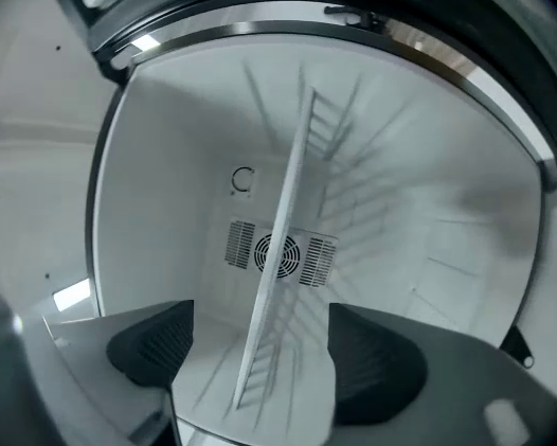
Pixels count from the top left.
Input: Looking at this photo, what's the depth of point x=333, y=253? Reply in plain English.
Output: Looking through the camera, point x=333, y=253 is about 27.5 cm away.
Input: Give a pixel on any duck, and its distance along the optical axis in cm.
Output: I don't see any duck in this image.
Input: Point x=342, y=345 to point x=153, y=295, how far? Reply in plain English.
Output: The distance of point x=342, y=345 from point x=153, y=295 is about 22.5 cm.
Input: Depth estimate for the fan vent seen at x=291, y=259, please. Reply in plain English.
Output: The estimated depth of the fan vent seen at x=291, y=259 from the camera is 27.5 cm.
